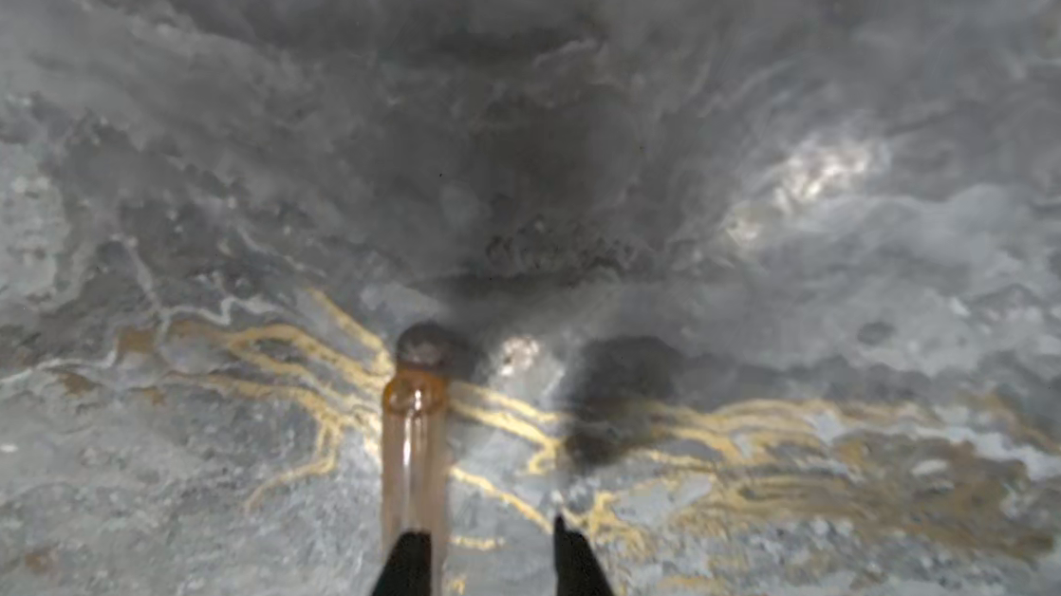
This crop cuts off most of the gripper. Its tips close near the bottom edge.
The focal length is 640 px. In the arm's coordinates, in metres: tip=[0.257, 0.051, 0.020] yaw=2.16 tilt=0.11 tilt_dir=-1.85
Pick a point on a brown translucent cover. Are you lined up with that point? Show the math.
Brown translucent cover: at (414, 440)
Spot straight below the gripper: (511, 497)
Error right in the picture ≈ -0.017 m
Error up in the picture ≈ 0.011 m
Picture right, in the arm's axes = (cos(yaw), sin(yaw)) = (cos(2.16), sin(2.16)) = (-0.556, 0.831)
Picture up, in the arm's axes = (-sin(yaw), cos(yaw)) = (-0.831, -0.556)
Move = error right * picture right + error up * picture up = -0.017 * (-0.556, 0.831) + 0.011 * (-0.831, -0.556) = (0.000, -0.020) m
Target = tip + move = (0.257, 0.051) + (0.000, -0.020) = (0.257, 0.031) m
Distance to move = sqrt(0.000^2 + (-0.020)^2) = 0.02000 m
Lined up (within 0.02 m)? 0.02000 >= 0.02, so no
